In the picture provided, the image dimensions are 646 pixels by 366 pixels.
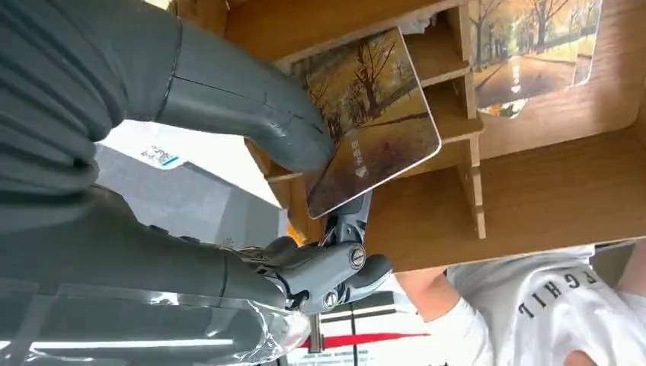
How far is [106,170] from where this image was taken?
66.26 inches

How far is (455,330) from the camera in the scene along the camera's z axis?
638 millimetres

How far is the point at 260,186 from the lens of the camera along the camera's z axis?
0.39m

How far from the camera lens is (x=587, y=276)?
0.75m

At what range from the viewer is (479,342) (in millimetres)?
648
